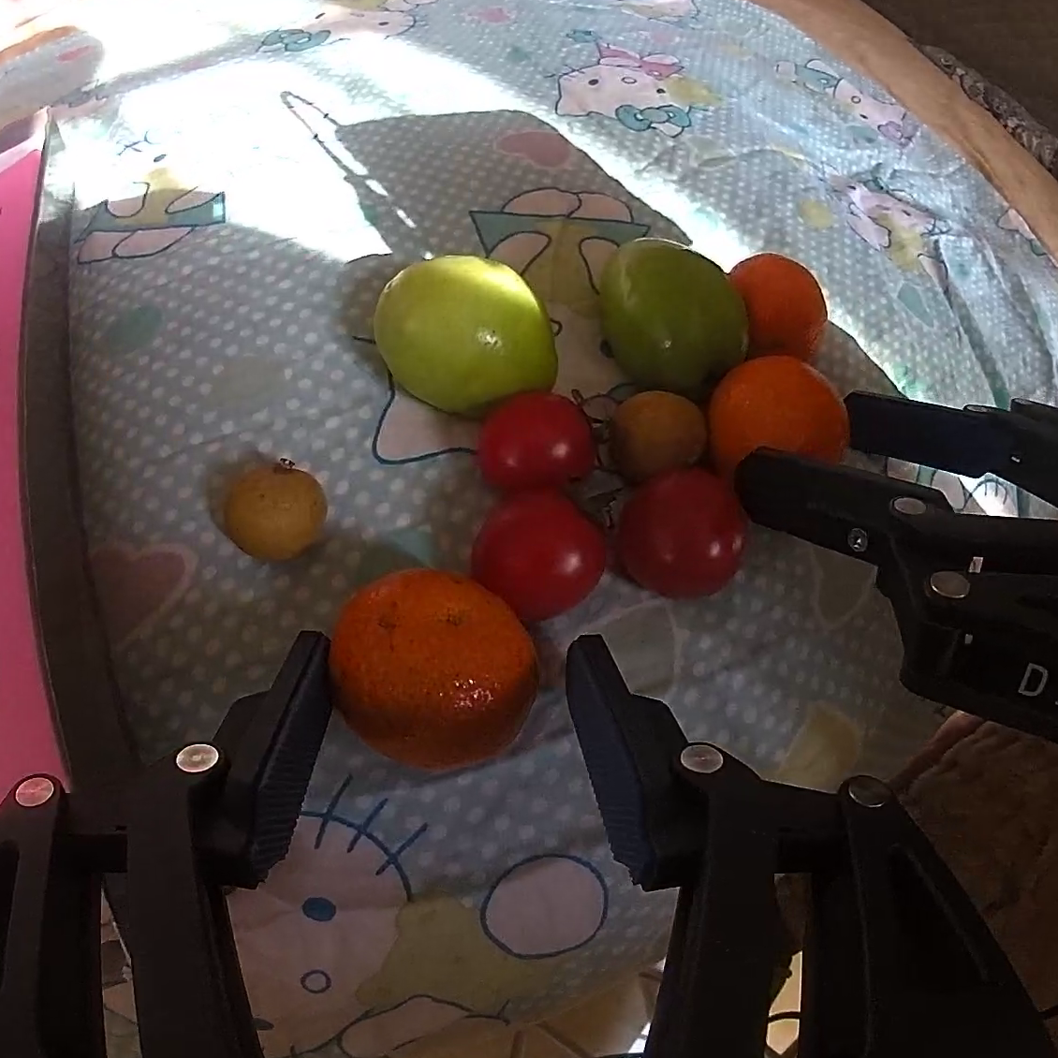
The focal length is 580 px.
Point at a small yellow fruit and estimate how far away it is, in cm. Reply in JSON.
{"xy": [272, 509], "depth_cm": 12.2}
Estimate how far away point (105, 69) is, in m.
0.237
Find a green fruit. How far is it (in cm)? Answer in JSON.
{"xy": [460, 328], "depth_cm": 13.2}
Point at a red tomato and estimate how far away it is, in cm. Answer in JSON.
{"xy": [538, 551], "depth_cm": 11.9}
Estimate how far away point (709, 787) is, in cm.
6.9
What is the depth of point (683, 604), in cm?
13.2
